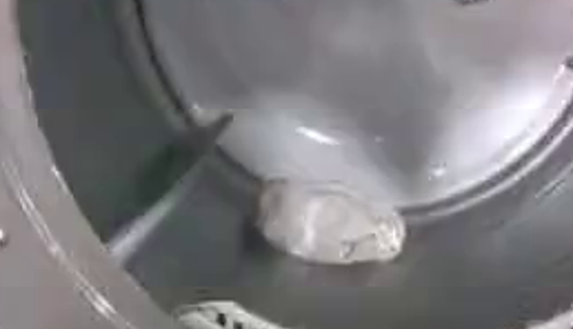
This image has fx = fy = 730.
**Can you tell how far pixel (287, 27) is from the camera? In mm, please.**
248

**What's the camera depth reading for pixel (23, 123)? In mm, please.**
166

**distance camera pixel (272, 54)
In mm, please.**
248

